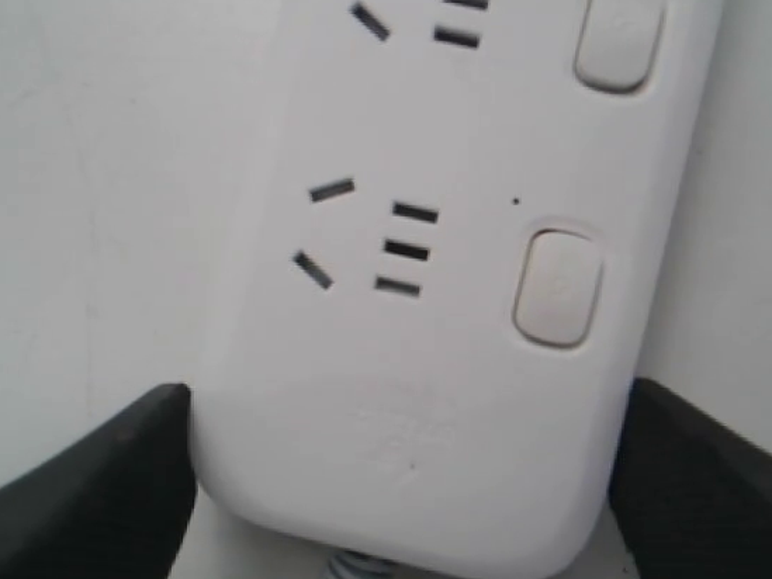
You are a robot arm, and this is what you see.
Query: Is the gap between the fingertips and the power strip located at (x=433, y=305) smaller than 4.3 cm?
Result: Yes.
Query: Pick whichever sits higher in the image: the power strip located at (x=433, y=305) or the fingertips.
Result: The power strip located at (x=433, y=305).
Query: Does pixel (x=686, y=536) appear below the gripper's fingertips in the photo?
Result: Yes.
